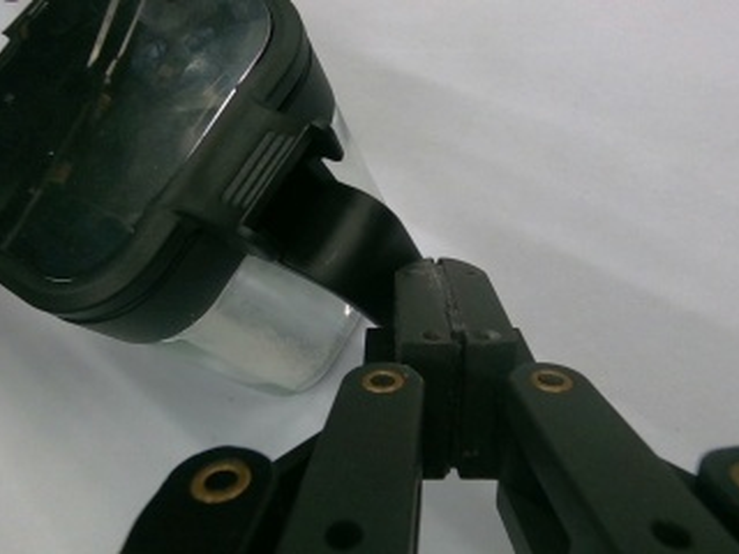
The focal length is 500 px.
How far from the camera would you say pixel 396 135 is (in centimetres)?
18.9

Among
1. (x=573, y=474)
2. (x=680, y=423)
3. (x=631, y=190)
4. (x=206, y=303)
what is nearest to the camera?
(x=573, y=474)

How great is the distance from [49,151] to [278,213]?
49 millimetres

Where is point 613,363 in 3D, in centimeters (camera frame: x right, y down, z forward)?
(6.6, 2.3, 13.2)

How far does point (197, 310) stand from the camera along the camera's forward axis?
95 millimetres

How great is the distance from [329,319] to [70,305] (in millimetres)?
71

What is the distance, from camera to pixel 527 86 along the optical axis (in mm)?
178

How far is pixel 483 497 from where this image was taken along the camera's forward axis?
0.129 m

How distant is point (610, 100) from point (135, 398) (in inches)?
7.56

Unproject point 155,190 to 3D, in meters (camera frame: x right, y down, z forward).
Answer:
(-0.036, -0.015, 0.087)

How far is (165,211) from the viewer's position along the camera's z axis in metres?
0.084

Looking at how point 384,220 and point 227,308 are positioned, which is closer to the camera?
point 384,220

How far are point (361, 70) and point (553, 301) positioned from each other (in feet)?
0.415

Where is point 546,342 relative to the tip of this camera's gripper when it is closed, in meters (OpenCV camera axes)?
(0.035, 0.012, 0.028)

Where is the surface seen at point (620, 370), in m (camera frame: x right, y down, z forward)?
(0.067, 0.025, 0.131)

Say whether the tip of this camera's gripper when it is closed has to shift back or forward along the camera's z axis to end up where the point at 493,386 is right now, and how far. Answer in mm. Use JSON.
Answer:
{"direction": "back", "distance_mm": 38}

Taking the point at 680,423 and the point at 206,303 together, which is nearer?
the point at 206,303

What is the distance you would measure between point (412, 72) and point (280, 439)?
0.145 meters

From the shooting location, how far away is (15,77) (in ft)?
0.355

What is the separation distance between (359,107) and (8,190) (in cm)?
13.1

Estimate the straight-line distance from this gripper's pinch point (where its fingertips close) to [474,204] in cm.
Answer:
6.5

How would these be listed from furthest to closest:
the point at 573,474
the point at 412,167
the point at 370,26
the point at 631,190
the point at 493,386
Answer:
1. the point at 370,26
2. the point at 412,167
3. the point at 631,190
4. the point at 493,386
5. the point at 573,474

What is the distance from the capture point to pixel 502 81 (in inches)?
7.21

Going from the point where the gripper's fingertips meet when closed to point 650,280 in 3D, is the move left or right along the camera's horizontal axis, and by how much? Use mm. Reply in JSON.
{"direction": "right", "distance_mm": 64}

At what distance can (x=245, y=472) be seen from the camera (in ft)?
0.182

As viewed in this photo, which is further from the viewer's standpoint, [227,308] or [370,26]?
[370,26]

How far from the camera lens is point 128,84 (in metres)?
0.097
